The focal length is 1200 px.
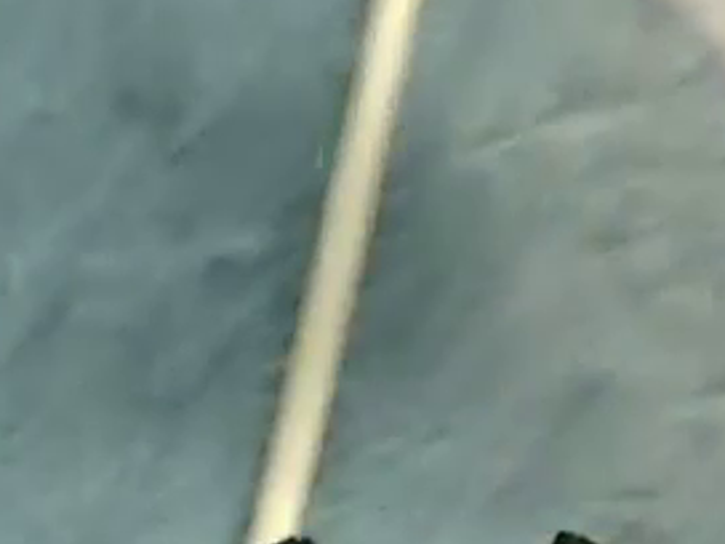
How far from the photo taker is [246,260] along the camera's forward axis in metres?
0.169

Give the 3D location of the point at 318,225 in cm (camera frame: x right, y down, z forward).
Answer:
(-0.6, -0.7, 17.0)

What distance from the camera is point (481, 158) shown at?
0.173 meters

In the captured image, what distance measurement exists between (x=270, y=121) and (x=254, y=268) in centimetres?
2.1

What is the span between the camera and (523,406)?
0.167 meters

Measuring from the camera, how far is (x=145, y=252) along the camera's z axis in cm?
16.8

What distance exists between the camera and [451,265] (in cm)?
17.0

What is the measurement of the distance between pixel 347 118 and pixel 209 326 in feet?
0.117

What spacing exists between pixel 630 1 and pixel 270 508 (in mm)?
90

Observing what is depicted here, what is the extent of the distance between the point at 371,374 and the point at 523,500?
0.090ft

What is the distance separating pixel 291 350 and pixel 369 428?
0.015 m

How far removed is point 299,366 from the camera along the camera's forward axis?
166 mm

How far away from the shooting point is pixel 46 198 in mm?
169

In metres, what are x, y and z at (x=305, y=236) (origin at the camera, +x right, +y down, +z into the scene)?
(-0.008, -0.005, 0.170)

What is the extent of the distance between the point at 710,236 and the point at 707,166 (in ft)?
0.034

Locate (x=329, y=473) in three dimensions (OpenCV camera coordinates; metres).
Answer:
(-0.005, 0.028, 0.165)

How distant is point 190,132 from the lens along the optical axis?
17.1 cm

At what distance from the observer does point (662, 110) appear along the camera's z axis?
175 mm
